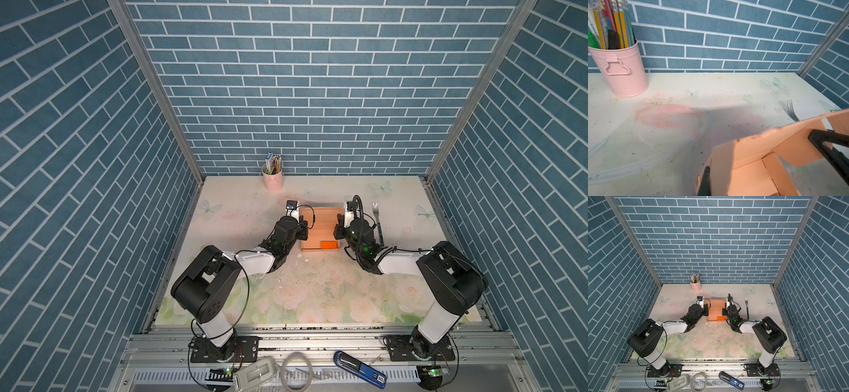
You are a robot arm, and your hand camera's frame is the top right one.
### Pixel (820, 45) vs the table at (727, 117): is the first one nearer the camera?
No

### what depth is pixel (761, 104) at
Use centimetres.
39.5 centimetres

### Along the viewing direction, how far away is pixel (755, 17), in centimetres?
40.6 centimetres

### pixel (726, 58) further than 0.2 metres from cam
Yes

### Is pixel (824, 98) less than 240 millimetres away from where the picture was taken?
No

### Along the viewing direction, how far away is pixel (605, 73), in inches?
9.4 inches

